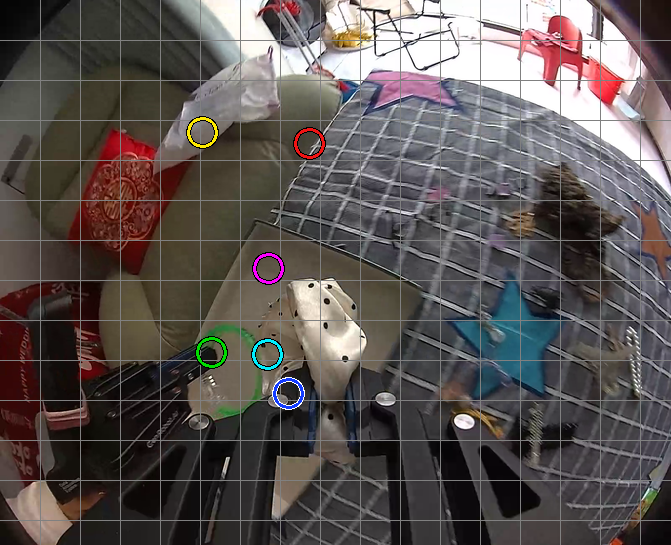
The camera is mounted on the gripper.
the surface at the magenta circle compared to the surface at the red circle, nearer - The surface at the magenta circle
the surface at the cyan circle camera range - 14.0 centimetres
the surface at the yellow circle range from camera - 51.1 centimetres
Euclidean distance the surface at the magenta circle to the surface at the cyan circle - 18.2 centimetres
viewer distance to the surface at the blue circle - 8.5 centimetres
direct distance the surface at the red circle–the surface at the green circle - 50.2 centimetres
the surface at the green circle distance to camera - 20.0 centimetres
